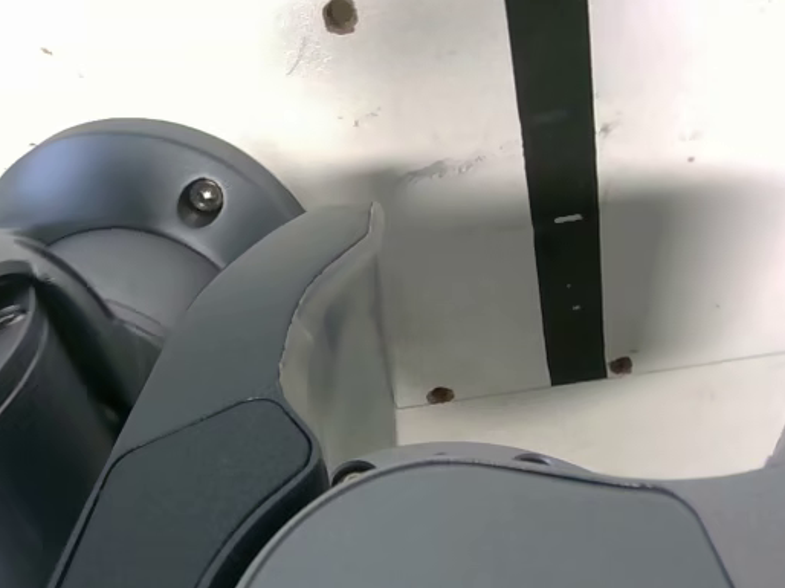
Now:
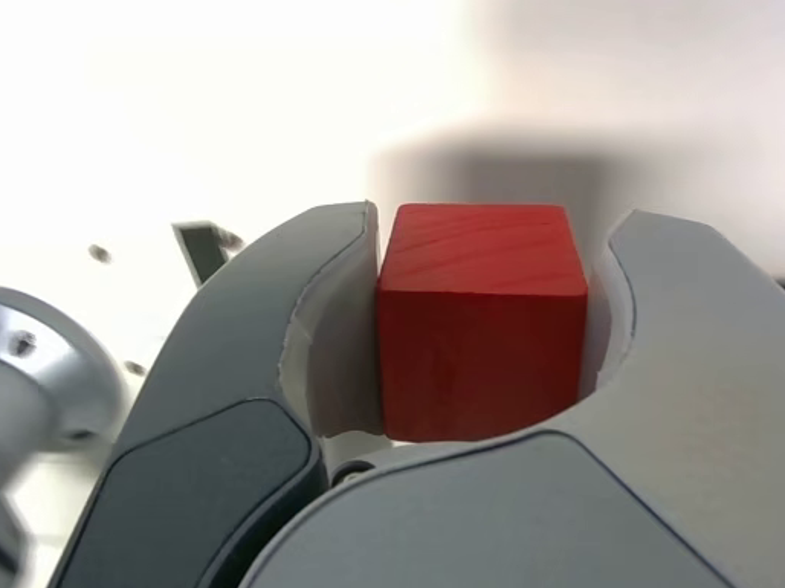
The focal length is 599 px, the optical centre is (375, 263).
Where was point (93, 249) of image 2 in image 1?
[330, 7]
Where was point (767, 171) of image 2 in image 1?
out of view
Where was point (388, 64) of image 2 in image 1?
out of view
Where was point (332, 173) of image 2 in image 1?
out of view
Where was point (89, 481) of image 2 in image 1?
hidden
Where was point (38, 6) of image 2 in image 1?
out of view
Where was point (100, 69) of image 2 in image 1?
out of view
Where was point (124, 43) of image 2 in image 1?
out of view
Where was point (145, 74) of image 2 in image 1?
out of view
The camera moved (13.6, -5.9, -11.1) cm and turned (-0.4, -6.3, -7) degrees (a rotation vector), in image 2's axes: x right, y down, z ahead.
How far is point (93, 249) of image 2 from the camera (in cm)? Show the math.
Match in image 1: (330, 7)
Lens distortion: small
Corrected for the turn = (330, 7) rotated by (0.4, 6.3, 7) degrees = (428, 2)
Disparity in x = 428 - 93 = 335 px
Pixels from centre = 428 - 375 = 53 px
Depth = (focal length × move right - pixels from centre × move ahead) / disparity = (599 × 13.6 - 53 × (-11.1)) / 335 = (8146.4 - (-588.3)) / 335 = 8734.7 / 335 = 26.1 cm
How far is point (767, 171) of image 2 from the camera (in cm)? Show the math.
Match in image 1: out of view, so can't triangulate
Depth by eye ≈ 19.0 cm
